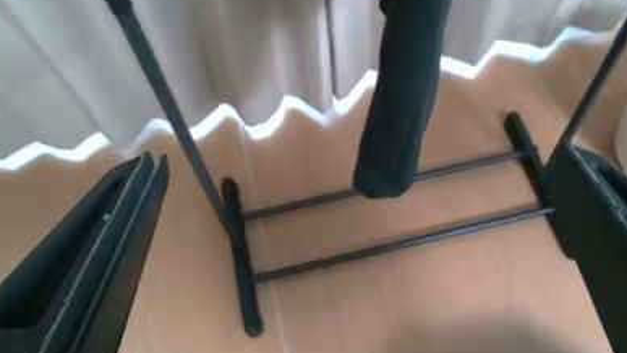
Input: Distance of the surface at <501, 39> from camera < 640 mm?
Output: no
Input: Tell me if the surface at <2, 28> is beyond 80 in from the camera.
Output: no
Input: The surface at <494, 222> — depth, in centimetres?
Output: 128.1
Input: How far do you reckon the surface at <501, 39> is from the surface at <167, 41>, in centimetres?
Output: 93.4
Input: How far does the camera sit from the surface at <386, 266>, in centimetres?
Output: 126.6
